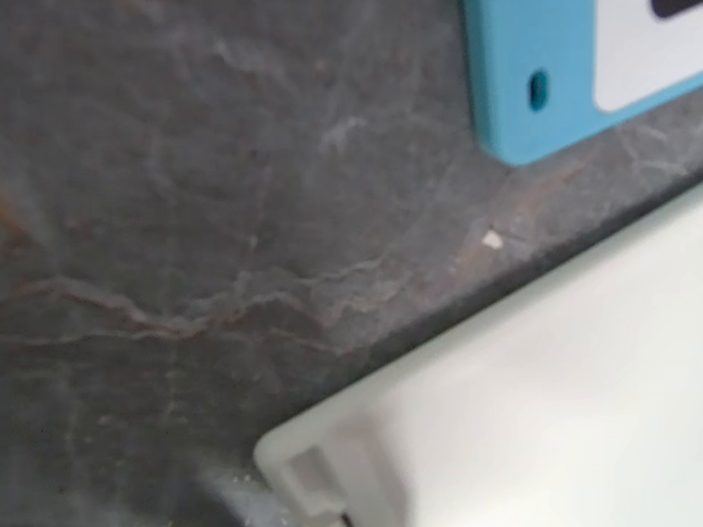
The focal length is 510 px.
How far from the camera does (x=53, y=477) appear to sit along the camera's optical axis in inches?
2.67

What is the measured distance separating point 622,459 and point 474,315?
0.215 ft

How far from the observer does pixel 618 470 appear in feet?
0.401

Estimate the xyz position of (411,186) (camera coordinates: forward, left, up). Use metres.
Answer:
(0.073, -0.008, 0.010)

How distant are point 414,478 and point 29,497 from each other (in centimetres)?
6.4

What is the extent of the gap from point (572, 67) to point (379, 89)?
0.089ft

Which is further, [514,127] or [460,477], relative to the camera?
[460,477]

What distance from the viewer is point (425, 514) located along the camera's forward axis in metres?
0.101

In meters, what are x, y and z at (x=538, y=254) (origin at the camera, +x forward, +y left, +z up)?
(0.087, -0.031, 0.001)

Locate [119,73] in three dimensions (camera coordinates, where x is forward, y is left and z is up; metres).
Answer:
(0.054, 0.024, 0.019)

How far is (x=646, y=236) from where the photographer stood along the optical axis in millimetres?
93

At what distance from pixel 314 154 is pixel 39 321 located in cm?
3.9

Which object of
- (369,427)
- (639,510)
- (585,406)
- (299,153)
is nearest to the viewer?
(299,153)

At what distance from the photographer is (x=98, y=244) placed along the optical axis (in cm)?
5.9

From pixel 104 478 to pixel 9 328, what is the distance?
0.026m

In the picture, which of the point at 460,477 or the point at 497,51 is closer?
the point at 497,51

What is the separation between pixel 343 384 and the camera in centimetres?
8.2

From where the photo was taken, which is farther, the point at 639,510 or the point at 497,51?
the point at 639,510

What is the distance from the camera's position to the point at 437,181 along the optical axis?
0.242 feet

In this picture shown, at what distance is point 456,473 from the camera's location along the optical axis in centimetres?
10.0

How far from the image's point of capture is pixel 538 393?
99 mm

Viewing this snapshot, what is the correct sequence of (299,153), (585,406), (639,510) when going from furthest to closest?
(639,510), (585,406), (299,153)

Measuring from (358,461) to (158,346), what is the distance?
4.1cm
